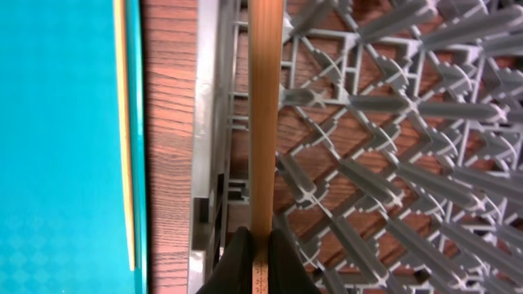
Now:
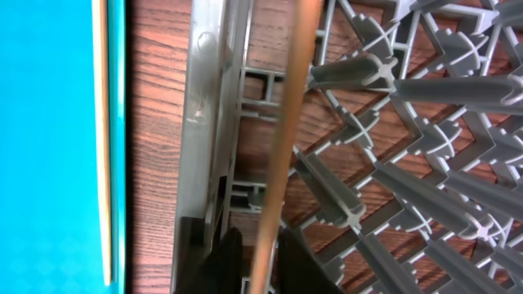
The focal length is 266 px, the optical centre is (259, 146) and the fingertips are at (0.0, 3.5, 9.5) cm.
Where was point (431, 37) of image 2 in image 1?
[374, 61]
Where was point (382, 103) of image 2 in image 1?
[340, 113]
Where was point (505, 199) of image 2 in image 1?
[435, 182]
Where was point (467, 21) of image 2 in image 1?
[401, 48]
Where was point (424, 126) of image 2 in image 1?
[374, 129]
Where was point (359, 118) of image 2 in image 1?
[321, 126]
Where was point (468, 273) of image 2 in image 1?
[418, 244]
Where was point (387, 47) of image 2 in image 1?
[337, 73]
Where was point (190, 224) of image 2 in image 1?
[199, 204]
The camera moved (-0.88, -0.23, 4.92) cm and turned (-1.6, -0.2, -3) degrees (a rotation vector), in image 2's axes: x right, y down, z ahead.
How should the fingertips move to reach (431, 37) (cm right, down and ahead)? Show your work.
Match in image 1: (374, 61)
Lens distortion: small
With the camera's turn undone = (374, 61) rotated by (1.6, 0.2, 3) degrees = (381, 59)
Shift in x = 381 - 431 = -50 px
Pixels from centre = 381 - 259 = 122 px
Depth = (focal length × move right - pixels from centre × move ahead) / shift = (266 × (-0.88) - 122 × 4.92) / (-50) = (-234.08 - 600.24) / (-50) = -834.32 / (-50) = 16.7 cm
Right of the camera ≈ 11.0 cm
Down from the camera ≈ -6.9 cm
From the fingertips = (right, down, depth) - fingertips = (11.0, -6.9, 16.7) - (0.0, 3.5, 9.5) = (11.0, -10.4, 7.2) cm
Would closing now pinch that exact spot? no
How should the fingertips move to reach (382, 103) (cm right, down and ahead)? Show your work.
Match in image 1: (340, 113)
Lens distortion: small
With the camera's turn undone = (340, 113) rotated by (1.6, 0.2, 3) degrees = (343, 110)
Shift in x = 343 - 382 = -39 px
Pixels from centre = 343 - 259 = 84 px
Depth = (focal length × move right - pixels from centre × move ahead) / shift = (266 × (-0.88) - 84 × 4.92) / (-39) = (-234.08 - 413.28) / (-39) = -647.36 / (-39) = 16.6 cm
Right of the camera = (x - centre x) × depth / focal length = (382 - 259) × 16.6 / 266 = 7.7 cm
Down from the camera = (y - centre y) × depth / focal length = (103 - 146) × 16.6 / 266 = -2.7 cm
From the fingertips = (right, down, depth) - fingertips = (7.7, -2.7, 16.6) - (0.0, 3.5, 9.5) = (7.7, -6.2, 7.1) cm
Would closing now pinch that exact spot? no
